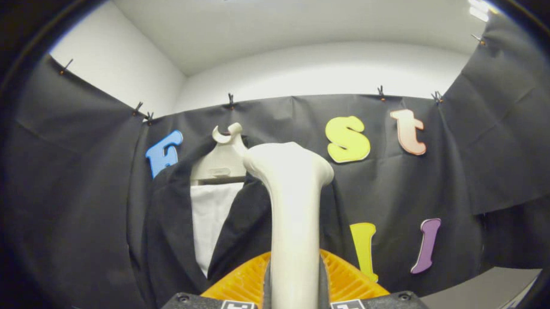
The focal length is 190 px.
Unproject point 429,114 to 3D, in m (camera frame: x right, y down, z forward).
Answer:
(0.805, -0.280, 0.769)

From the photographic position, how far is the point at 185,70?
1.806m

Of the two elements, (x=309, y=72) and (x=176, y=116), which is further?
(x=309, y=72)

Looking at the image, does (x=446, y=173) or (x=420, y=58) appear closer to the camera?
(x=446, y=173)

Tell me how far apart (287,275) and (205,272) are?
0.239m

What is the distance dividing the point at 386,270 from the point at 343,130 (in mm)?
727

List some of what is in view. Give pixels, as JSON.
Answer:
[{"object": "cream plastic garment steamer", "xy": [292, 243]}]

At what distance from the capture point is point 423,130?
0.745 metres

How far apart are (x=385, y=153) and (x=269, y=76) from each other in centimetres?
102.0

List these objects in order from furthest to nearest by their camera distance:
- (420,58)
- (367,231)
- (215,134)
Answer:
(420,58) → (367,231) → (215,134)

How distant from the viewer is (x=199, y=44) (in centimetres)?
146.5

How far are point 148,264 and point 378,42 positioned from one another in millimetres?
1945

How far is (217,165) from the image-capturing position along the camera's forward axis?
1.201 feet

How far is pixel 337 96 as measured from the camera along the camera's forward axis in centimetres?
94.5

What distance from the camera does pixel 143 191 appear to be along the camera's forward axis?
2.764 ft

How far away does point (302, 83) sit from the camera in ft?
3.806

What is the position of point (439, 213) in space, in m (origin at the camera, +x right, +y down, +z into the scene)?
(0.721, 0.279, 0.578)

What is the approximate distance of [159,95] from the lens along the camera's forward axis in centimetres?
151.2
